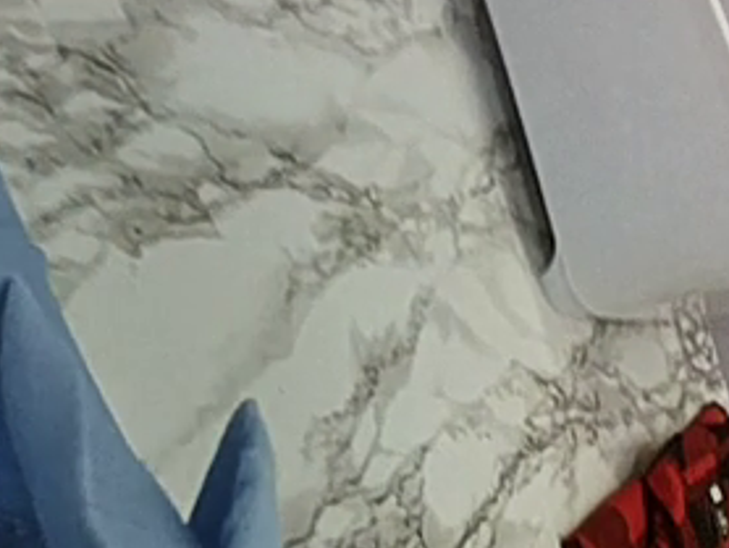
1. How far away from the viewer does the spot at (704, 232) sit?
0.445 m
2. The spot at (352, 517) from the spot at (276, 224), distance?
0.132 m
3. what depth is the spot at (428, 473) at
0.410 m
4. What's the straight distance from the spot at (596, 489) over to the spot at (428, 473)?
0.156 m
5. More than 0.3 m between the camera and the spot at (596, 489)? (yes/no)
yes
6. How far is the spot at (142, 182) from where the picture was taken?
0.342 m
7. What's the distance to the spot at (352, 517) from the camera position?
0.368 m
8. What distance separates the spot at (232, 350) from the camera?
0.349 m
